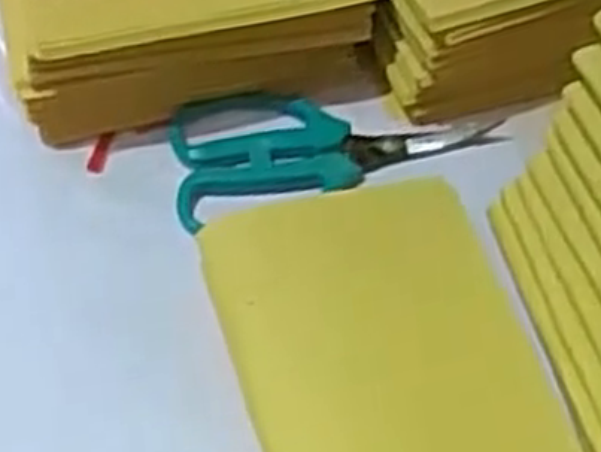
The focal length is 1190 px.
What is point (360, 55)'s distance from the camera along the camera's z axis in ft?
1.898

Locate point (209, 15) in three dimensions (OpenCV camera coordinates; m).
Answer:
(-0.041, -0.094, 0.536)

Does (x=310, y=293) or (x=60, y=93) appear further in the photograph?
(x=60, y=93)

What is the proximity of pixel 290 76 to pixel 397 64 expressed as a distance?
54mm

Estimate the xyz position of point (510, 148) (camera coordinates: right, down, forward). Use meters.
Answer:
(0.100, -0.037, 0.572)

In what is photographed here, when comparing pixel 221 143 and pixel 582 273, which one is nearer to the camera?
pixel 582 273

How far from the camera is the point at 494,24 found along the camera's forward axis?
0.545m

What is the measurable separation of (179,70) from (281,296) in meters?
0.131

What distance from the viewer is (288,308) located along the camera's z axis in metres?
0.485

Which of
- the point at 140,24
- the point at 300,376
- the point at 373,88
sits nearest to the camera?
the point at 300,376

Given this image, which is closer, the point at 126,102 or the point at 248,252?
the point at 248,252

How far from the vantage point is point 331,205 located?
522mm

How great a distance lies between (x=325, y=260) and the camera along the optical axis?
0.504 meters

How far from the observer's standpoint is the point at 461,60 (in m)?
0.553

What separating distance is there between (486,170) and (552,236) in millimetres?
83

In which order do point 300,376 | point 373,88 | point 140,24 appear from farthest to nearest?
1. point 373,88
2. point 140,24
3. point 300,376

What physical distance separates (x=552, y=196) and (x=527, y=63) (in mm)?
101

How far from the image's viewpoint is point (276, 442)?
0.440 m

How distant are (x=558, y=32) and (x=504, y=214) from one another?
0.093 m

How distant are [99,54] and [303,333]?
15.9 centimetres

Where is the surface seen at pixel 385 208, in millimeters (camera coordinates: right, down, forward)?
(37, -8, 523)

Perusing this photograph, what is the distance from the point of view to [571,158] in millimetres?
480

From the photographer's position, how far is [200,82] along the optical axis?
1.855ft
